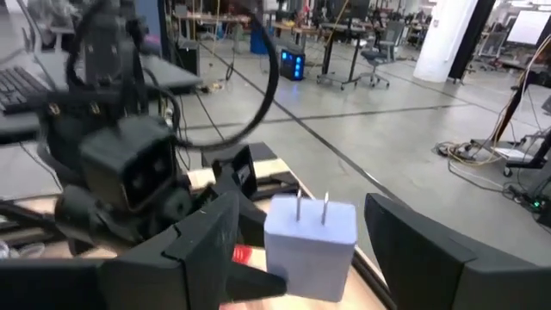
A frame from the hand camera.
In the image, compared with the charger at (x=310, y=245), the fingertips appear higher.
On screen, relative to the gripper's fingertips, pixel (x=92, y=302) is lower.
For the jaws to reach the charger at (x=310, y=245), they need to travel 0.2 inches right, 1.3 inches down and 0.6 inches forward.
